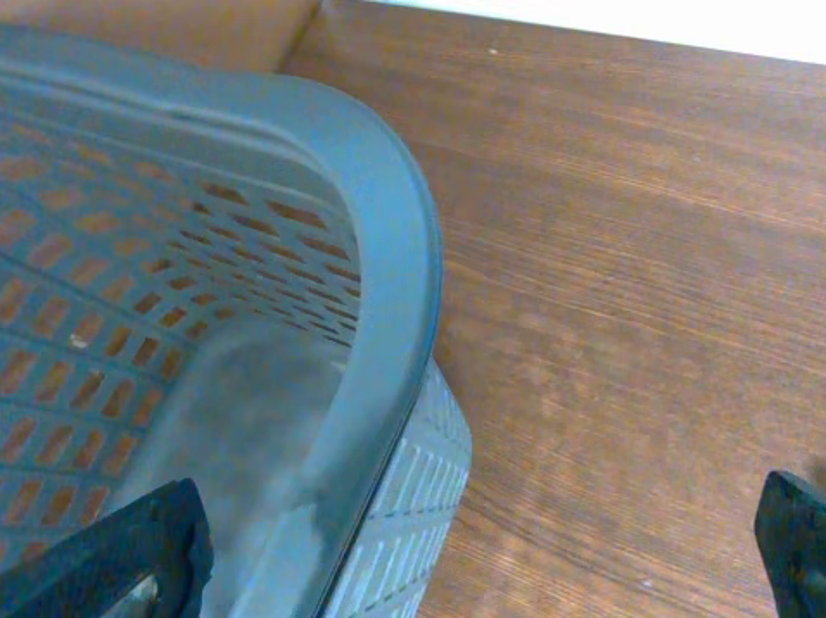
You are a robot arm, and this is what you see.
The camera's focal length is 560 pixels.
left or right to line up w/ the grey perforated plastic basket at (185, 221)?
Easy: left.
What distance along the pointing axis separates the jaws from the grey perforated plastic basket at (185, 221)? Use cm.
18.6 cm or so.
